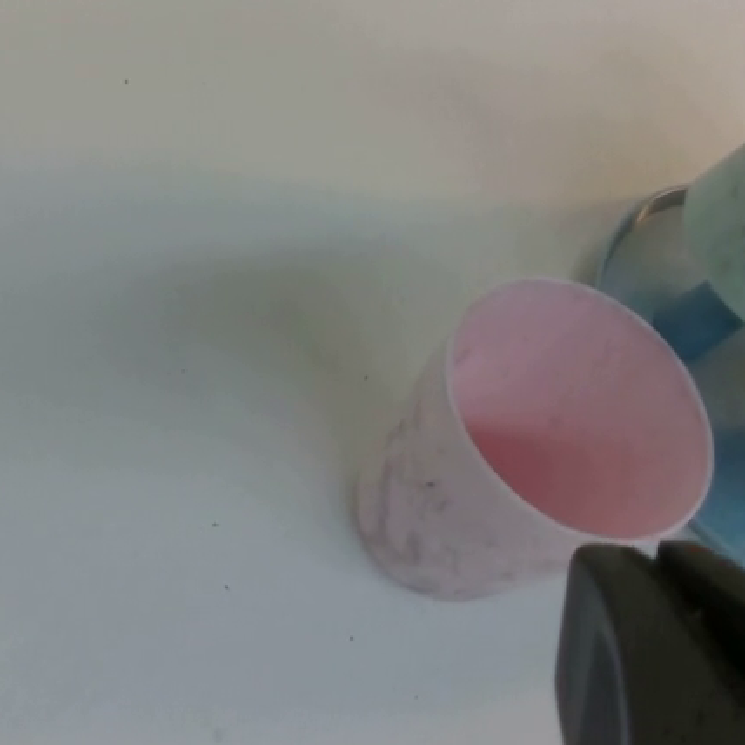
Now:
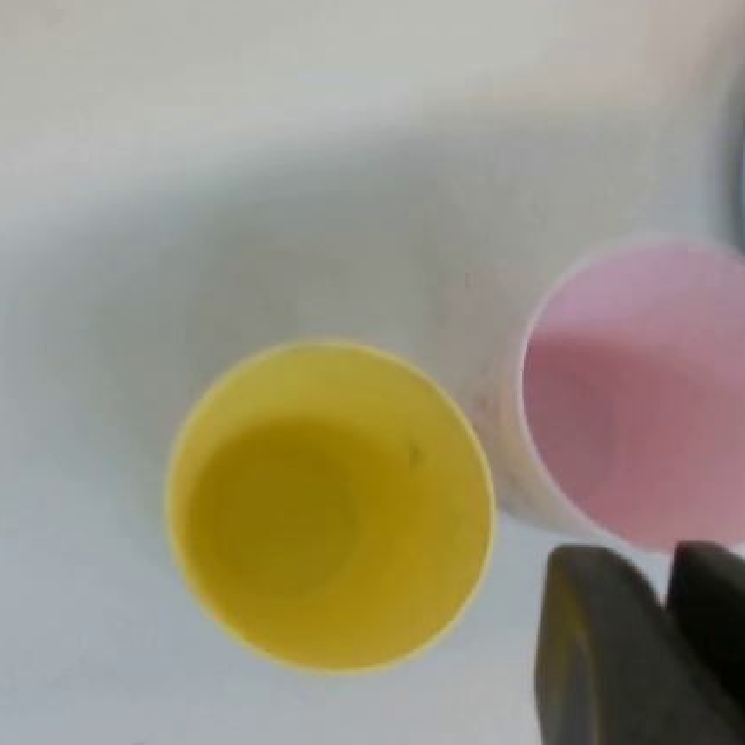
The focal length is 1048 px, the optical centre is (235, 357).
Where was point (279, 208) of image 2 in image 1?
[182, 293]
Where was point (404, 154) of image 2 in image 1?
[299, 263]
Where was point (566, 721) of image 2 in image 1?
on the gripper
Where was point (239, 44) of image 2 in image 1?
[149, 153]
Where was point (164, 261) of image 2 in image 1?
[66, 326]
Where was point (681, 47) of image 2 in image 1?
[529, 216]
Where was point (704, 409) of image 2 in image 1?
[599, 464]
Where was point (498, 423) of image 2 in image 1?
[416, 456]
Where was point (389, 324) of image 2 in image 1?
[286, 408]
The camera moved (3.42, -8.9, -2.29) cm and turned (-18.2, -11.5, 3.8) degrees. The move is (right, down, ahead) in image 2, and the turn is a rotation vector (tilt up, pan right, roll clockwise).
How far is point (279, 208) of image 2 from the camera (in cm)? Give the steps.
Same point in image 1: (182, 293)
Lens distortion: small
Without the rotation = (182, 293) rotated by (18.2, 11.5, -3.8) degrees = (383, -67)
Shift in y = -67 − 208 = -275 px
Pixels from centre = -67 − 357 = -424 px
Depth = (focal length × move down − pixels from centre × move ahead) / shift = (1048 × (-8.9) − (-424) × (-2.29)) / (-275) = (-9327.2 − 970.96) / (-275) = -10298.16 / (-275) = 37.4 cm
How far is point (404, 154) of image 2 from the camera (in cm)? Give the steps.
Same point in image 1: (299, 263)
Lens distortion: small
Without the rotation = (299, 263) rotated by (18.2, 11.5, -3.8) degrees = (513, -118)
Shift in y = -118 − 154 = -272 px
Pixels from centre = -118 − 357 = -475 px
Depth = (focal length × move down − pixels from centre × move ahead) / shift = (1048 × (-8.9) − (-475) × (-2.29)) / (-272) = (-9327.2 − 1087.75) / (-272) = -10414.95 / (-272) = 38.3 cm
